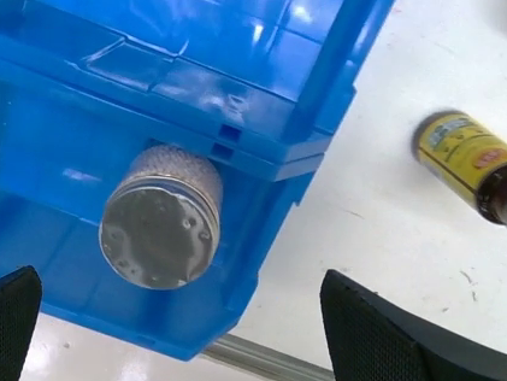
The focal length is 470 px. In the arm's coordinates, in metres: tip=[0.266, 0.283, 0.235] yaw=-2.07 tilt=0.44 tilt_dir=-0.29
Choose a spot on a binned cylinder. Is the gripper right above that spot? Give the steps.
Binned cylinder: pixel (159, 224)
Spot straight below the gripper: (209, 162)
Offset right in the picture: about -0.020 m
Offset up in the picture: about -0.017 m
Picture right, in the arm's axes = (cos(yaw), sin(yaw)) = (cos(-2.07), sin(-2.07)) = (-0.479, -0.878)
Picture up, in the arm's axes = (-sin(yaw), cos(yaw)) = (0.878, -0.479)
Move = offset right * picture right + offset up * picture up = -0.020 * (-0.479, -0.878) + (-0.017) * (0.878, -0.479) = (-0.005, 0.026) m
New position = tip + move = (0.266, 0.283) + (-0.005, 0.026) = (0.261, 0.309) m
Length of the move = sqrt((-0.005)^2 + 0.026^2) = 0.026 m
Lined up (within 0.02 m)? 0.026 >= 0.02, so no
